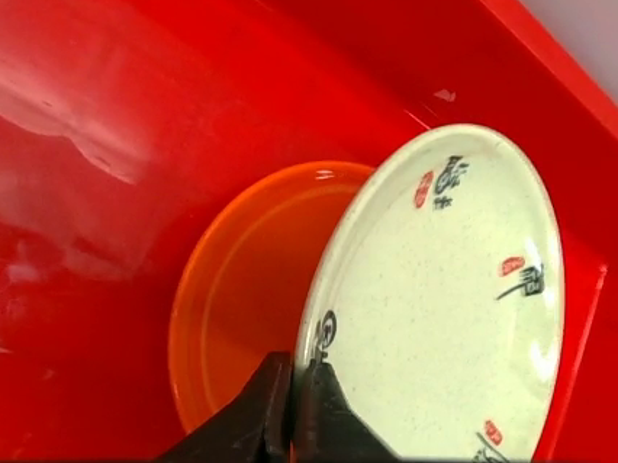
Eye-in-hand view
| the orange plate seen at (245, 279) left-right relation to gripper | Left. |
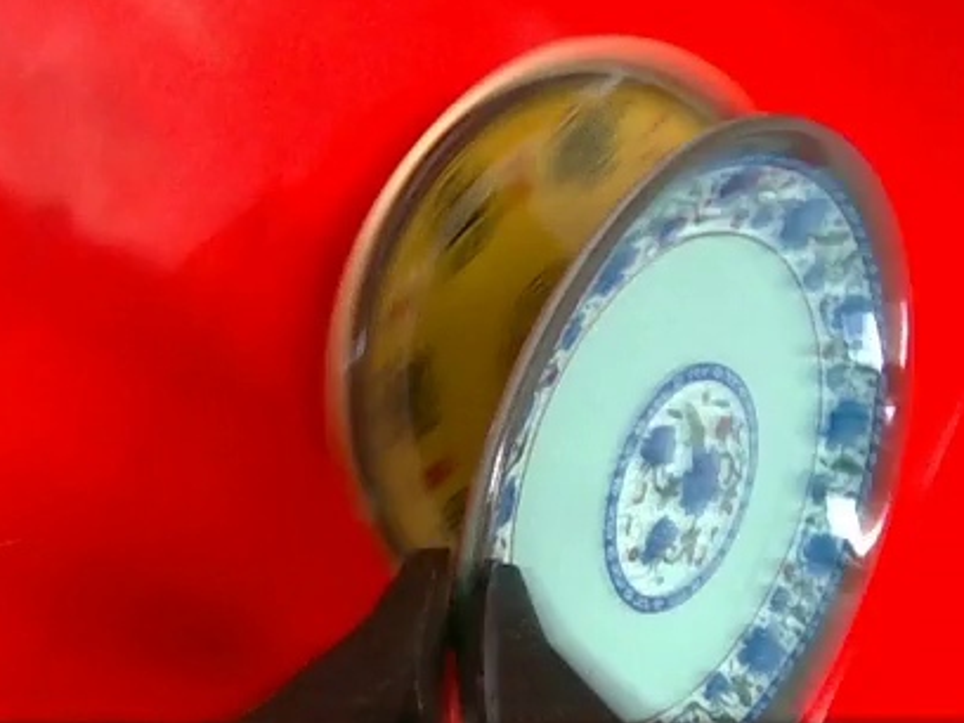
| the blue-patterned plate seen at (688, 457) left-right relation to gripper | Right. |
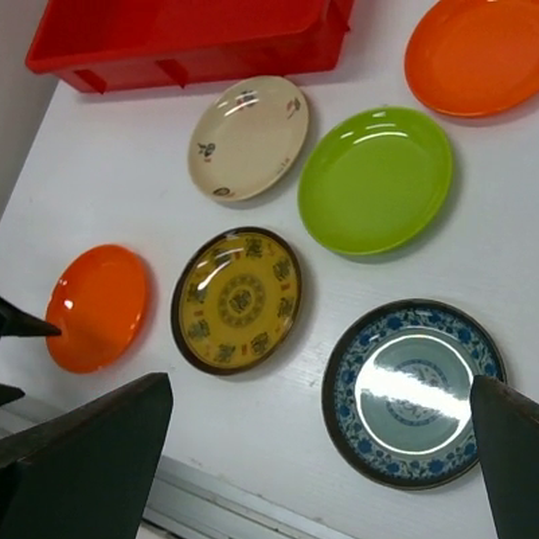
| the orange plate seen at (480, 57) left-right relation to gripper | Right. |
